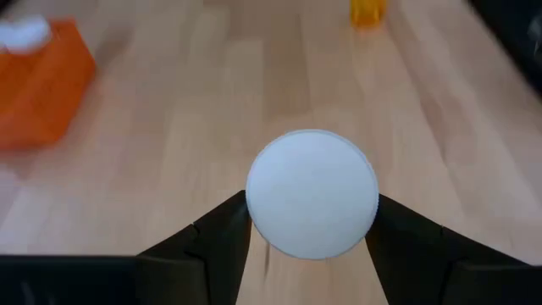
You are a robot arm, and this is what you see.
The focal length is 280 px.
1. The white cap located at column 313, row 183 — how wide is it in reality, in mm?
approx. 46 mm
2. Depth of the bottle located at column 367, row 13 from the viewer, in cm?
approx. 30.0 cm
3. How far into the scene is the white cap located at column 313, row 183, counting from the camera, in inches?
approx. 3.9 in
